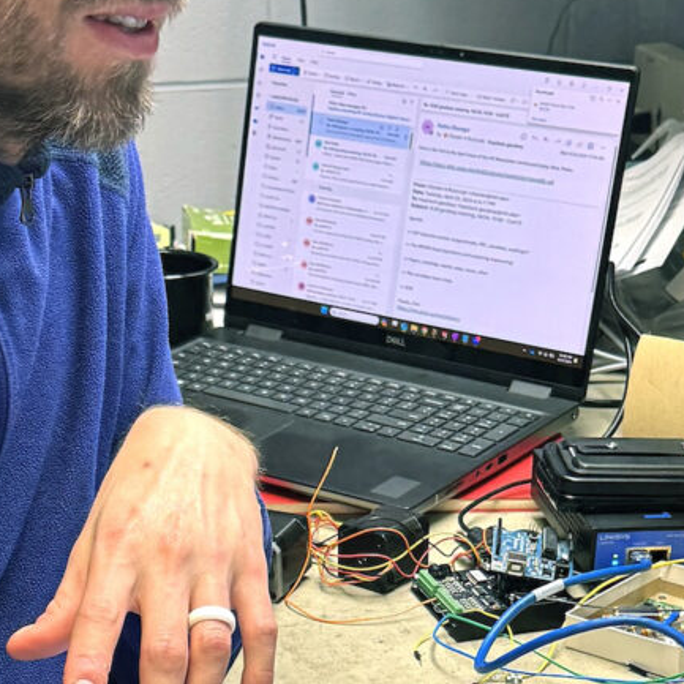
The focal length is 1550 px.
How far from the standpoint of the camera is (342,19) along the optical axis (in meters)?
2.16

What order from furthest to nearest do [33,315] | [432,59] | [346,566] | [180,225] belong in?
[180,225] > [432,59] > [346,566] > [33,315]

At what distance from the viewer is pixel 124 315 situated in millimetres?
1153

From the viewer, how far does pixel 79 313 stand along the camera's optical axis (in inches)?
42.7

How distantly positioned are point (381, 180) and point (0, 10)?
2.24 feet

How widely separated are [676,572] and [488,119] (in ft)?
1.65

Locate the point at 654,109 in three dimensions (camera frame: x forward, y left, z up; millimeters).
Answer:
(2048, -411, 306)

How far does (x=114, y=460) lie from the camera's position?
1.04 metres

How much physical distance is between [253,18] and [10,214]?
118cm

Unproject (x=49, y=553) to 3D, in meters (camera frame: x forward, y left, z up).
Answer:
(1.04, 0.20, -0.14)

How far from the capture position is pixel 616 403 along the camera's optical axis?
5.08 ft

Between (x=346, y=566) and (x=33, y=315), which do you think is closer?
(x=33, y=315)

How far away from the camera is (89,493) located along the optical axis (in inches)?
42.4

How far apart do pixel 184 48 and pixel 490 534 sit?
1.05 m

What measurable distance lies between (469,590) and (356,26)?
1.17 meters

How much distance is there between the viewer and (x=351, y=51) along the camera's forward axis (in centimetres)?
154

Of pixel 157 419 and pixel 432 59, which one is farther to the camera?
pixel 432 59

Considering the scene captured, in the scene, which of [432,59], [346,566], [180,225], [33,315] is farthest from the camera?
[180,225]

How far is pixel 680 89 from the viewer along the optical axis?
1.97m

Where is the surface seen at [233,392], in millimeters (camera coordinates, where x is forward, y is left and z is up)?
(1515, 107, -49)

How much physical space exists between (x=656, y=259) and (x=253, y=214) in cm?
43

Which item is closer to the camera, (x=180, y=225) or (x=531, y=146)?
(x=531, y=146)

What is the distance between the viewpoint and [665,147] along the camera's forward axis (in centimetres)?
178
